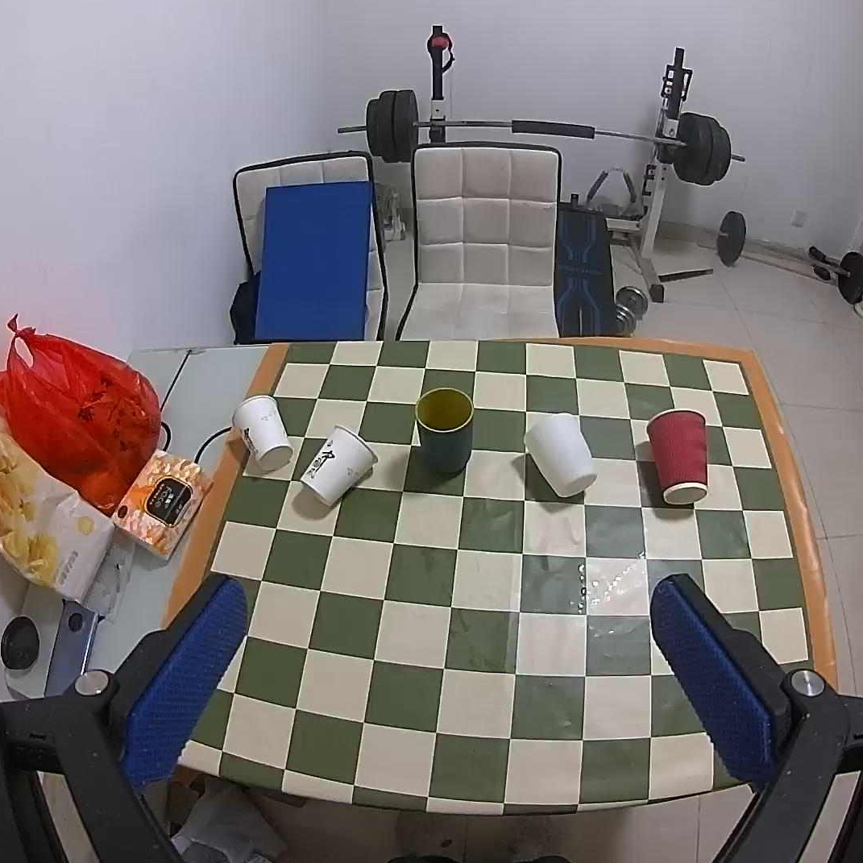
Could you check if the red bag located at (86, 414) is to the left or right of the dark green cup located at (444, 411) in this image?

Left

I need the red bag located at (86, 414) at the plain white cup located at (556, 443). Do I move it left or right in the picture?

Right

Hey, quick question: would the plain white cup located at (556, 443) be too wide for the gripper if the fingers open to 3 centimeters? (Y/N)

Y

